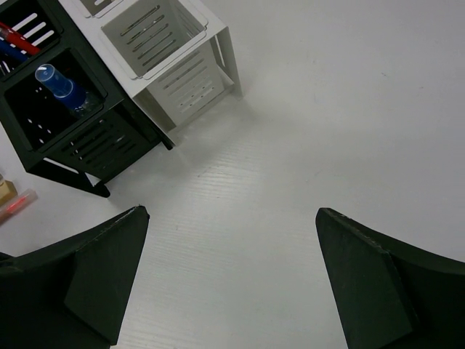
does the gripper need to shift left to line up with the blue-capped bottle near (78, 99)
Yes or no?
yes
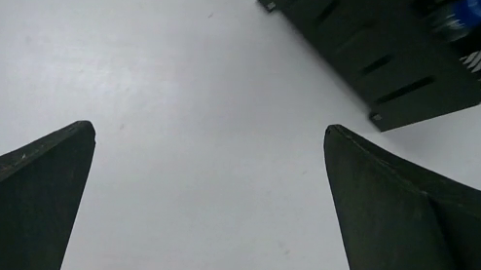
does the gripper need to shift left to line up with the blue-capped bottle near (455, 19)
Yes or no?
no
